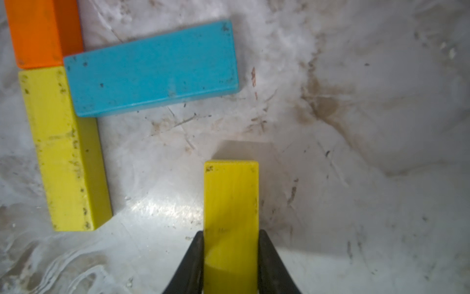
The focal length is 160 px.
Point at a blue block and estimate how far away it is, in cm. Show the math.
Position in the image: (178, 66)
Endpoints: (69, 86), (235, 55)
Size in the image = sqrt((235 - 69)^2 + (86 - 55)^2) = 169 px
True size ≈ 8.9 cm
Depth = focal length * true size / size in the image = 160 * 8.9 / 169 = 8.4 cm
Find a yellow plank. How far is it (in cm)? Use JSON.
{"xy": [66, 139], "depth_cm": 9.2}
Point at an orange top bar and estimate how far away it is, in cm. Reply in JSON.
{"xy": [43, 21], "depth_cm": 8.4}
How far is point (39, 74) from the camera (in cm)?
8.9
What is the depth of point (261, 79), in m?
0.092
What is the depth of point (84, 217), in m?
0.098
